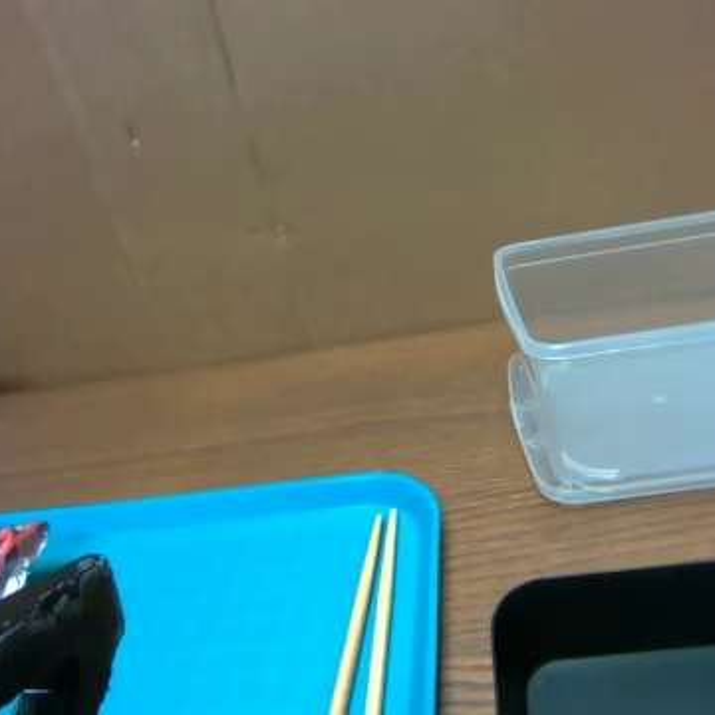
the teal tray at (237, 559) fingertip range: 324 mm.
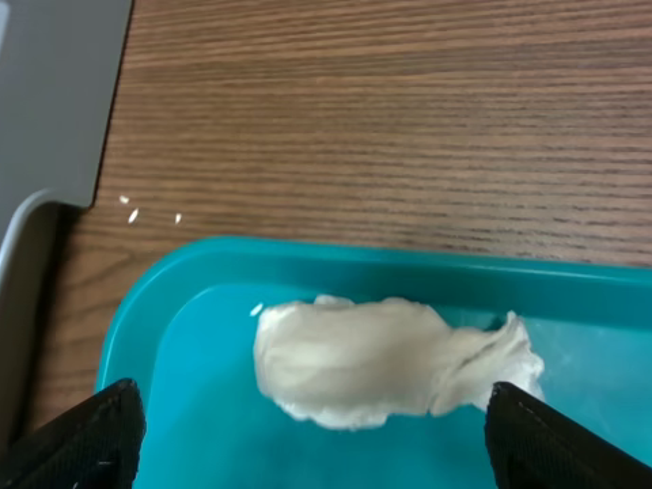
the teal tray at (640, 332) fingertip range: 113 mm.
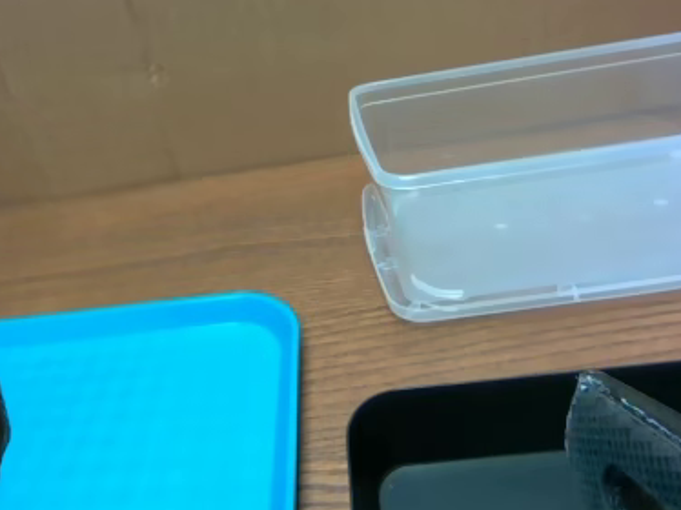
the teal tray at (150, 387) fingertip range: 300 mm.
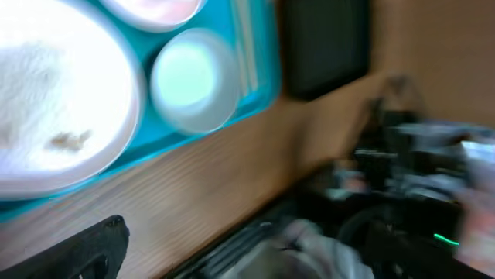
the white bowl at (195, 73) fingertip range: 266 mm.
